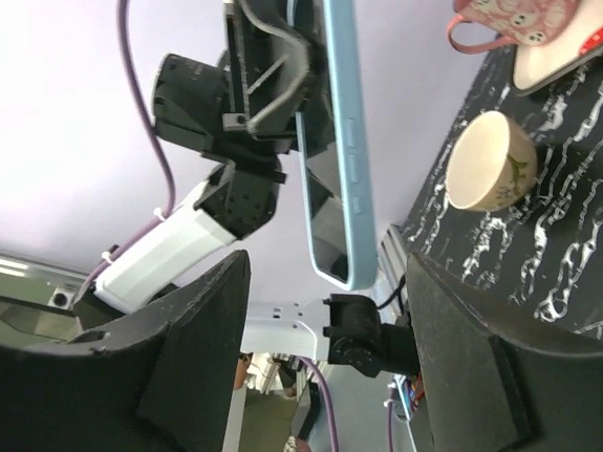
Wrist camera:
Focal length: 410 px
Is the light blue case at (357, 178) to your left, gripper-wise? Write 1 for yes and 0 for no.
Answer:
0
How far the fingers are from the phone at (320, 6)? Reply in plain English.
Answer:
The gap between the jaw tips and the phone at (320, 6) is about 10 cm.
